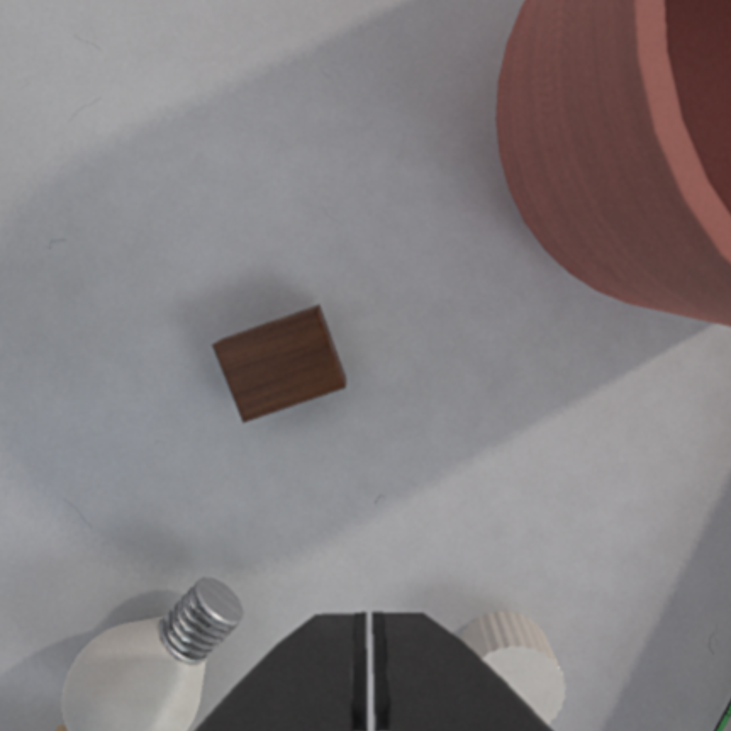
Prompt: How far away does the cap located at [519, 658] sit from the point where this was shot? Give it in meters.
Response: Depth: 0.156 m.

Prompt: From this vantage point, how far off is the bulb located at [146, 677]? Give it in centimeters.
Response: That's 14.6 cm.

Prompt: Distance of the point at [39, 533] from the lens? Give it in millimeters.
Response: Roughly 168 mm from the viewpoint.

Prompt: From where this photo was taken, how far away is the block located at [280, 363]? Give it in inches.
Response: Estimated at 5.9 in.

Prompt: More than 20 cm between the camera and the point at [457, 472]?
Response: no

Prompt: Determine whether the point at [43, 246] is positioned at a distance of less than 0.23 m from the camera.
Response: yes

